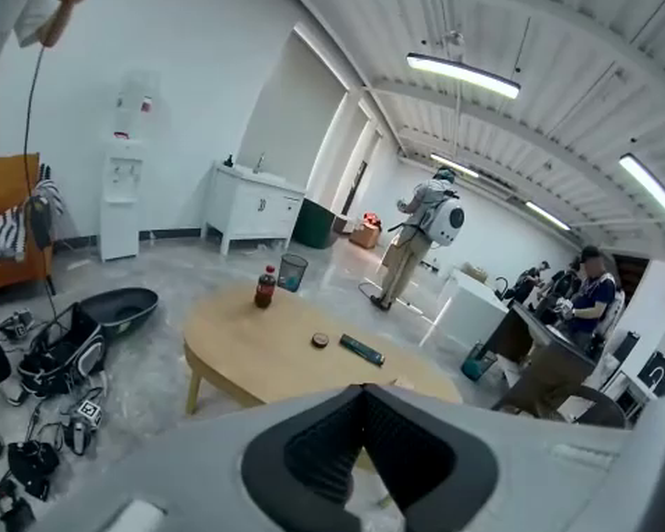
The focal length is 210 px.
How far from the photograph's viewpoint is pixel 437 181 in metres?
1.718

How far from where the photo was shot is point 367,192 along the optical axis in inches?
207.29

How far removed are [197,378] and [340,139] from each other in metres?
3.814

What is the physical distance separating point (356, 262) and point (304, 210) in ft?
3.796

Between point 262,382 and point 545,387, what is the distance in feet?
5.471

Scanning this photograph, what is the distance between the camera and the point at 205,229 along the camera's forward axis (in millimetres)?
2148

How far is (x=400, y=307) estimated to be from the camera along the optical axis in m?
2.392

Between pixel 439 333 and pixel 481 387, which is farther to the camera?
pixel 439 333

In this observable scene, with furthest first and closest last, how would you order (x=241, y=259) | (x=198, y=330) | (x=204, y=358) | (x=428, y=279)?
(x=428, y=279) → (x=241, y=259) → (x=198, y=330) → (x=204, y=358)

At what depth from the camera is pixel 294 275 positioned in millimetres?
1819

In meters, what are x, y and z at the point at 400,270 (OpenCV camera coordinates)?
(0.680, 0.044, 2.029)

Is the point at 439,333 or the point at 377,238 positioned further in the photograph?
the point at 377,238

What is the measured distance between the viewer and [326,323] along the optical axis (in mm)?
806

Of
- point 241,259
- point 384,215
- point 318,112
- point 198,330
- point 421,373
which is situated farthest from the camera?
point 384,215

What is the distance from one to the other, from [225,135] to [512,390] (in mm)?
3242

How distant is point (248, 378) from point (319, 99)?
3.486 metres

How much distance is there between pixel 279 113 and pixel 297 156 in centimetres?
74.3

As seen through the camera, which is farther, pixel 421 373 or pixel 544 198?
pixel 544 198

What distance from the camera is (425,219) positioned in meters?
1.733

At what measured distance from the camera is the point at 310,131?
2909 millimetres

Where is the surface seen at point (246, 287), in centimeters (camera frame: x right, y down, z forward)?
(-35.2, 8.4, 83.9)

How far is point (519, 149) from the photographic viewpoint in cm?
250.8

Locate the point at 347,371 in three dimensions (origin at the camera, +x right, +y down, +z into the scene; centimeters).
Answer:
(4.2, 32.9, 60.9)
